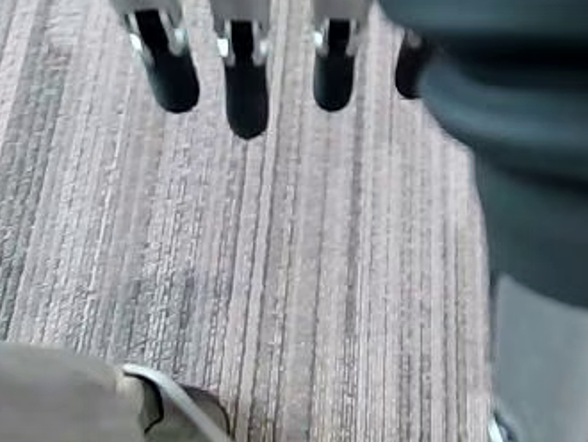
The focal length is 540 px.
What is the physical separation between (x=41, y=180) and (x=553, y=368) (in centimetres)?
40.5

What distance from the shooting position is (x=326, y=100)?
7.15 inches

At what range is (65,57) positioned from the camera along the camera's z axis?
431 millimetres

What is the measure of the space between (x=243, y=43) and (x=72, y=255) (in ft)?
0.964

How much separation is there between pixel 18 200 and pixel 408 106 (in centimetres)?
34.3

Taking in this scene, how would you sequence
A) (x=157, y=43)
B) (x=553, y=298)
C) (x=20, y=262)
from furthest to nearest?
(x=20, y=262) → (x=157, y=43) → (x=553, y=298)

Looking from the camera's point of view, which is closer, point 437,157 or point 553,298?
point 553,298

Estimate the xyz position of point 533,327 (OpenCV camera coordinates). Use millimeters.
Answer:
(27, 12, 60)

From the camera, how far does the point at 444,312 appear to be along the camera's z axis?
0.461 metres

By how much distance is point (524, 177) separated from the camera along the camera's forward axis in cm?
5.5

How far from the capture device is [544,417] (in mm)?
66

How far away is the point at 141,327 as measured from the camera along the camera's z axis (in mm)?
392

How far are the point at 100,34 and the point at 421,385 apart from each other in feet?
1.273

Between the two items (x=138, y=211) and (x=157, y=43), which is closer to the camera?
(x=157, y=43)

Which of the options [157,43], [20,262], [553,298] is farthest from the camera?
[20,262]

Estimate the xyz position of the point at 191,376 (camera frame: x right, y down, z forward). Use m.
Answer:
(-0.073, 0.112, 0.392)

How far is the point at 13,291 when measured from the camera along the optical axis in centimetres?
37.7

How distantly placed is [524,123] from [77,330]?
0.381 meters

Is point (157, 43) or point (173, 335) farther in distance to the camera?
point (173, 335)

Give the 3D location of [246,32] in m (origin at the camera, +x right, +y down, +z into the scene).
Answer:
(-0.013, -0.051, 0.146)

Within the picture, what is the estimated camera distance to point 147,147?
1.410 ft

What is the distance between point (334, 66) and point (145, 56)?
5.7 cm

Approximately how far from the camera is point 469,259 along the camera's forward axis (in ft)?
1.585
